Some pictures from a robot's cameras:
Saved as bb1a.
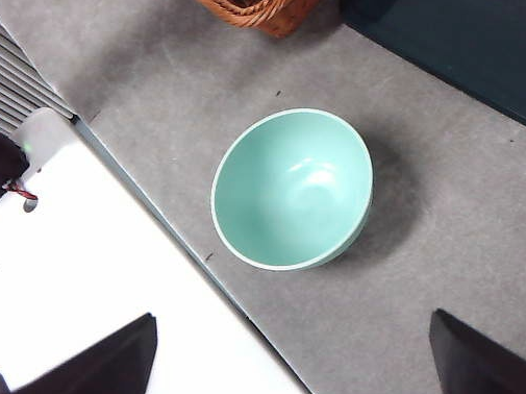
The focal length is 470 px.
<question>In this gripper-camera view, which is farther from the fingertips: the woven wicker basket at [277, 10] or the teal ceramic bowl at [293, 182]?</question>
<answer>woven wicker basket</answer>
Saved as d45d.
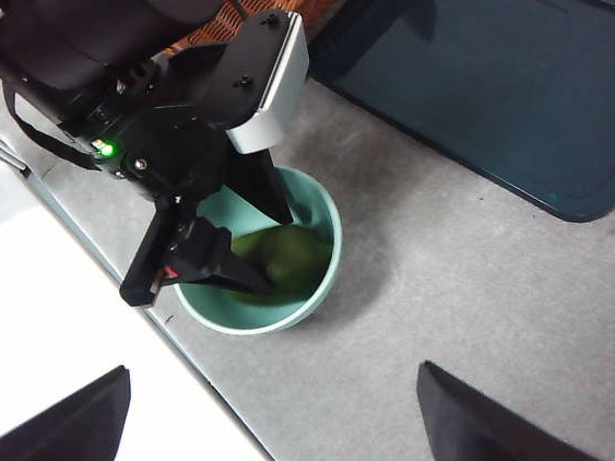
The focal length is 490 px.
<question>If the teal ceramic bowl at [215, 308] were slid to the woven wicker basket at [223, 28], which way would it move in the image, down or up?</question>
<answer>up</answer>
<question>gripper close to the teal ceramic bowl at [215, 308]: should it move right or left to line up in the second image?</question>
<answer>left</answer>
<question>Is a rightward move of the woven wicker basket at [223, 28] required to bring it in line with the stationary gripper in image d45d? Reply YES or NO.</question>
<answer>YES</answer>
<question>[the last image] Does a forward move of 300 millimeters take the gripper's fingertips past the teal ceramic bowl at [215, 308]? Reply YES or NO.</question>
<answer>YES</answer>
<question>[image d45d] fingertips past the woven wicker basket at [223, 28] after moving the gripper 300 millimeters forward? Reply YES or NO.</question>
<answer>NO</answer>
